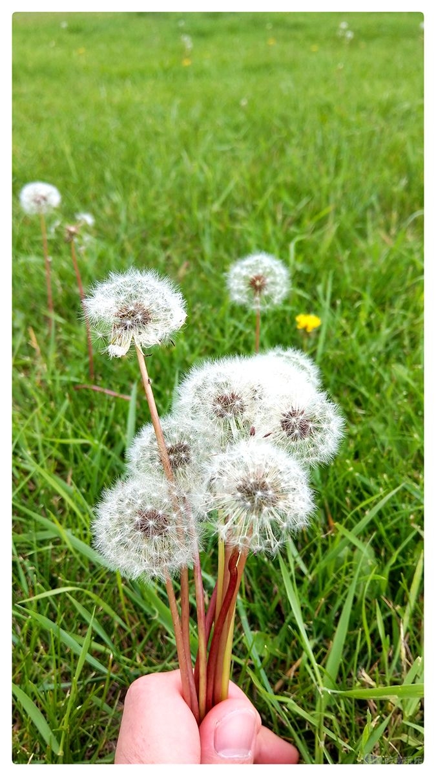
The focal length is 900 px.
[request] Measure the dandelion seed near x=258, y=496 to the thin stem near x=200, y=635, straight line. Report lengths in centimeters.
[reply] around 7.7cm
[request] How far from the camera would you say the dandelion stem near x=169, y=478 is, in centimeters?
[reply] around 35.6cm
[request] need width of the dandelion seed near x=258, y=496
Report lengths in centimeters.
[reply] around 4.1cm
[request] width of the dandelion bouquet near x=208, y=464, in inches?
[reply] around 3.2in
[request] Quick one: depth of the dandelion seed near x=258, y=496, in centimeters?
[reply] around 32.8cm
